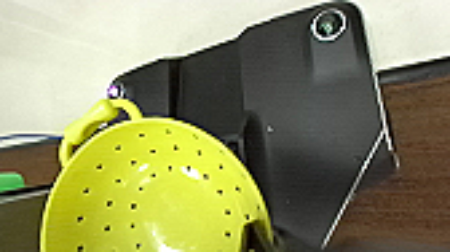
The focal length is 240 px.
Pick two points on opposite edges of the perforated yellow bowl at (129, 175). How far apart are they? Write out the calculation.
True size ≈ 10.7 cm
Edges: (60, 175), (247, 175)
Size in pixels = 247 - 60 = 187 px
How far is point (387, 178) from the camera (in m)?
0.38
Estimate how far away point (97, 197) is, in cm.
14.8
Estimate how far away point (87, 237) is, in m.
0.14
